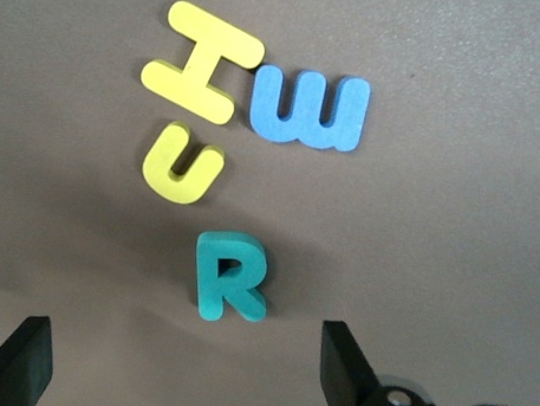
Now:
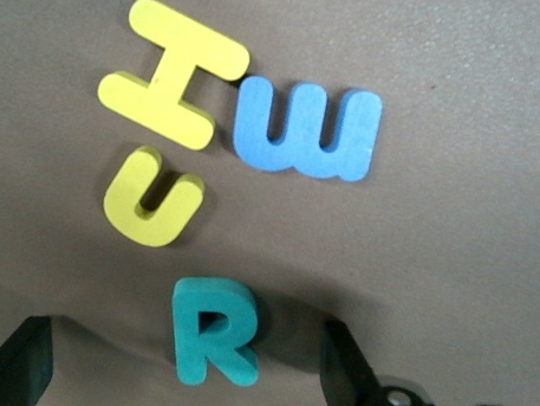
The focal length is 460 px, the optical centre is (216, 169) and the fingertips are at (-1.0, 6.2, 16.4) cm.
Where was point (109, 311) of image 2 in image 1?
[142, 258]
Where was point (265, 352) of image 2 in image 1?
[271, 293]
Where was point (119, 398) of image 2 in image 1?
[149, 331]
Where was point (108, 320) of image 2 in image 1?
[141, 265]
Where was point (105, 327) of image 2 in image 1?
[139, 271]
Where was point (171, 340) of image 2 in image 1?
[195, 282]
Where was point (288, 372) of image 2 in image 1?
[290, 310]
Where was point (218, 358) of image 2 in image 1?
[233, 298]
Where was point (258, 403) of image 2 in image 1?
[264, 335]
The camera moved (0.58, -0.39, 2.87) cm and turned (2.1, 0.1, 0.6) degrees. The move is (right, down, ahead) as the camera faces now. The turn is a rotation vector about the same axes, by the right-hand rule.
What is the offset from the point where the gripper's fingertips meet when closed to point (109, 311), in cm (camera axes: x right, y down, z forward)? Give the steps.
Same point in image 1: (142, 258)
Lens distortion: small
With the camera's turn undone = (142, 258) rotated by (-2.1, -0.1, -0.6) degrees = (142, 276)
Parallax in y = 276 − 311 = -35 px
Pixels from centre = 276 − 169 = 107 px
Depth = (focal length × move down − pixels from centre × move ahead) / parallax = (460 × (-0.39) − 107 × 2.87) / (-35) = (-179.4 − 307.09) / (-35) = -486.49 / (-35) = 13.9 cm
Right of the camera = (x − centre x) × depth / focal length = (109 − 216) × 13.9 / 460 = -3.2 cm
Down from the camera = (y − centre y) × depth / focal length = (311 − 169) × 13.9 / 460 = 4.3 cm
Offset = (right, down, depth) − fingertips = (-3.2, 4.3, 13.9) − (-1.0, 6.2, 16.4) = (-2.2, -1.9, -2.5) cm
Between the fingers? no
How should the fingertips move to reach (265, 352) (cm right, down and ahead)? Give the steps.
Same point in image 1: (271, 293)
Lens distortion: small
With the camera's turn undone = (271, 293) rotated by (-2.1, -0.1, -0.6) degrees = (272, 311)
Parallax in y = 311 − 352 = -41 px
Pixels from centre = 311 − 169 = 142 px
Depth = (focal length × move down − pixels from centre × move ahead) / parallax = (460 × (-0.39) − 142 × 2.87) / (-41) = (-179.4 − 407.54) / (-41) = -586.94 / (-41) = 14.3 cm
Right of the camera = (x − centre x) × depth / focal length = (265 − 216) × 14.3 / 460 = 1.5 cm
Down from the camera = (y − centre y) × depth / focal length = (352 − 169) × 14.3 / 460 = 5.7 cm
Offset = (right, down, depth) − fingertips = (1.5, 5.7, 14.3) − (-1.0, 6.2, 16.4) = (2.5, -0.5, -2.1) cm
Between the fingers? maybe
